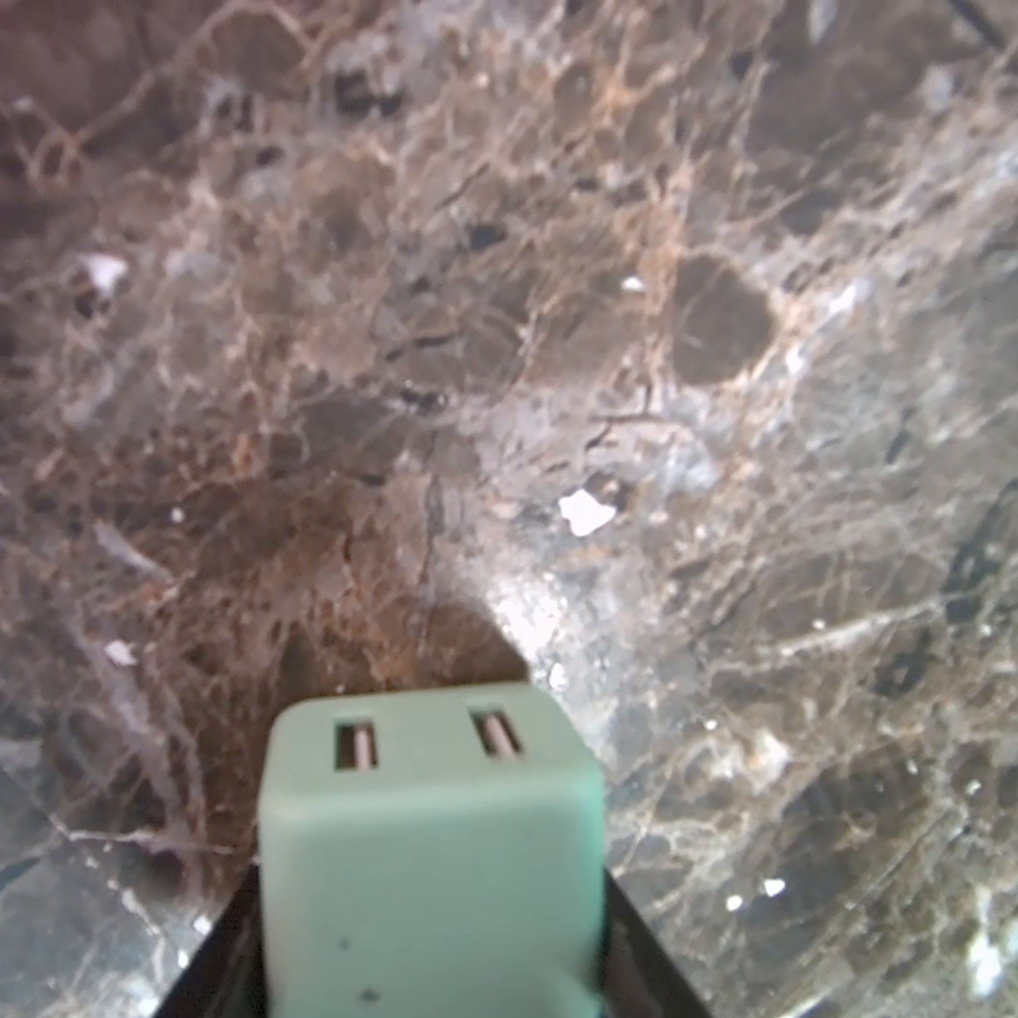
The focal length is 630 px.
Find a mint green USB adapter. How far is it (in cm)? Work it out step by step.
Location: (433, 796)
Opposite edges: (262, 908), (604, 896)
Apparent size = √((604 − 262)² + (908 − 896)²) = 342 px
Real size ≈ 3.9 cm
Distance from the camera = focal length × real size / apparent size = 630 × 3.9 / 342 = 7.2 cm
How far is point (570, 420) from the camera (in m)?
0.09
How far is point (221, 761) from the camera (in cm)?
9.1
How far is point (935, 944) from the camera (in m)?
0.12
